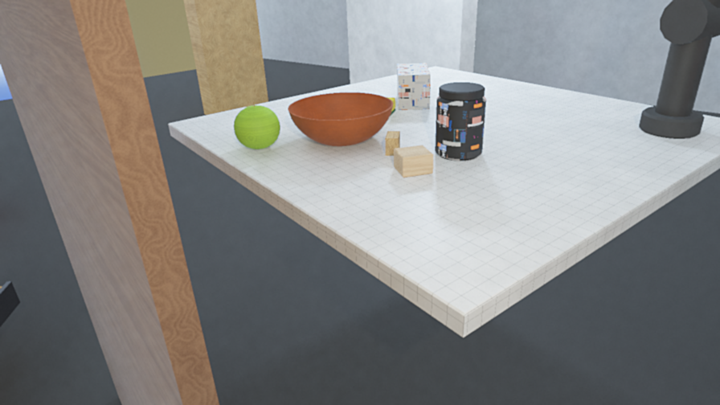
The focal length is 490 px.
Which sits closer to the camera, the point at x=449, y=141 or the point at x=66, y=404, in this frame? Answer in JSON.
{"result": "point at x=449, y=141"}
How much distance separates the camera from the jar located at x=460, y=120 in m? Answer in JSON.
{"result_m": 0.780}
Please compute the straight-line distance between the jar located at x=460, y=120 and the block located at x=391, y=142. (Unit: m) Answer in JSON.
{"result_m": 0.123}
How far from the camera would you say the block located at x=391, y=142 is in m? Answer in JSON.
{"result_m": 0.839}
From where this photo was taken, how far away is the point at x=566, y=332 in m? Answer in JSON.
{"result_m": 1.386}
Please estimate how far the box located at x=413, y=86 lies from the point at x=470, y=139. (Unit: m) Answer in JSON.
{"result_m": 0.327}
